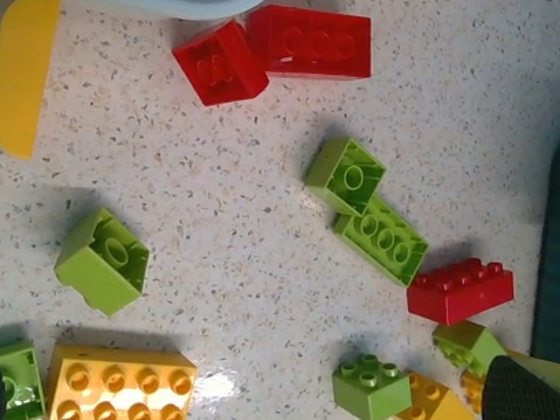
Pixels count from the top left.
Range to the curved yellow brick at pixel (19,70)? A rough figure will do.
Roughly 0.18 m
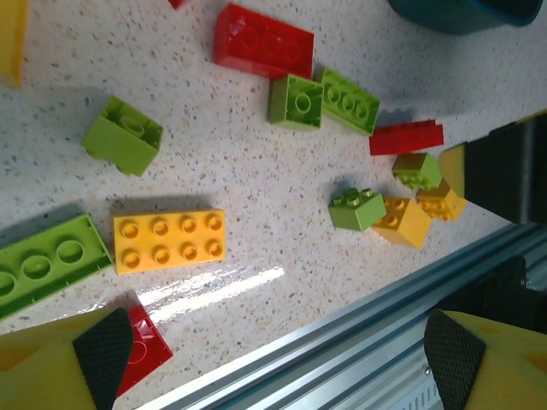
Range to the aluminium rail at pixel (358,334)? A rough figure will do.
Roughly 0.32 m
